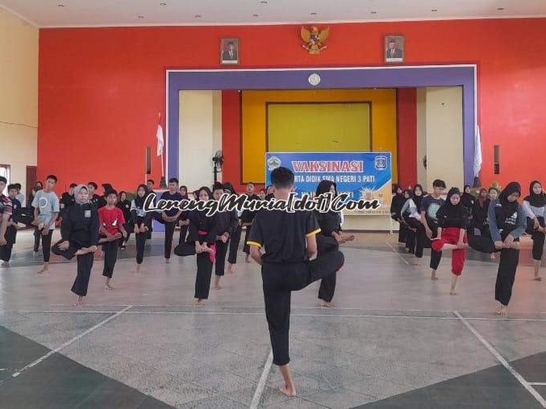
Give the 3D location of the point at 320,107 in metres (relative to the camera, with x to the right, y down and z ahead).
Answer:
(1.99, -4.07, 22.89)

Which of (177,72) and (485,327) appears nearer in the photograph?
(485,327)

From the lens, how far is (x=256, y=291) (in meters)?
8.00

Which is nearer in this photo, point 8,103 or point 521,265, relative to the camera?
point 521,265

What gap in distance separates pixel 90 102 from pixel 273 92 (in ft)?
24.3

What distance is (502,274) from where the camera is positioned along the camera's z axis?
21.2 ft

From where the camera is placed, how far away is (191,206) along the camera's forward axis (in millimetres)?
7519

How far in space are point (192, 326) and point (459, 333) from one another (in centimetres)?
273

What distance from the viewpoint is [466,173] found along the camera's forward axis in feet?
61.1

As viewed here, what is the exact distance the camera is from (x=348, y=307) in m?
6.85

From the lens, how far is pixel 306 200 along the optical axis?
4.00 meters

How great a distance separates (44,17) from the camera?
729 inches

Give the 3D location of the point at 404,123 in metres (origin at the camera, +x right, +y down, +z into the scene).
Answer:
(5.37, -3.31, 22.37)

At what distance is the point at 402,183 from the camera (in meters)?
22.4

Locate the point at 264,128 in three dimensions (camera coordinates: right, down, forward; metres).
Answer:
(-0.38, -3.20, 22.86)

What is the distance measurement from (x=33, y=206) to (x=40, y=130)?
9.04 meters

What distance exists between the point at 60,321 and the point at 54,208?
5.34 meters

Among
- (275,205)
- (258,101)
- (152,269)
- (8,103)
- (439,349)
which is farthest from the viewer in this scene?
(258,101)

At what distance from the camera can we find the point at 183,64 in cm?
1918

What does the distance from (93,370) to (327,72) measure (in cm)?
1610

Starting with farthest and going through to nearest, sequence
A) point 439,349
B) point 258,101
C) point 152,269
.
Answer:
point 258,101
point 152,269
point 439,349

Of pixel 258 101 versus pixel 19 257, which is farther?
pixel 258 101

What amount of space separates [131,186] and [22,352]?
15.0 metres
